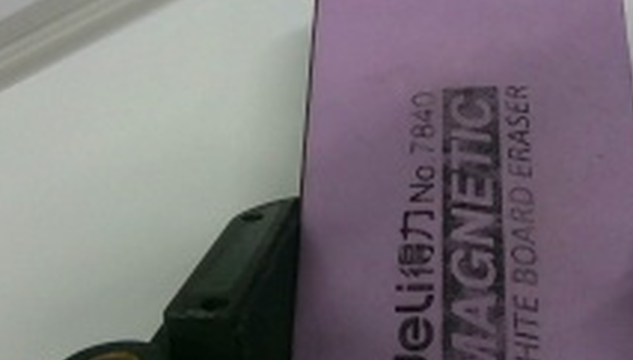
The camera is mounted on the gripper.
Q: What is the depth value of the purple eraser at (476, 257)? (in cm)
A: I'd say 8.0 centimetres.
Q: What is the depth value of the spot at (34, 331)? (in cm)
A: I'd say 13.3 centimetres.
Q: What is the depth value of the spot at (93, 313)? (in cm)
A: I'd say 13.1 centimetres.
Q: What is the depth value of the spot at (218, 19)? (in cm)
A: I'd say 15.3 centimetres.
Q: What is the depth value of the spot at (265, 299)? (in cm)
A: I'd say 7.4 centimetres.
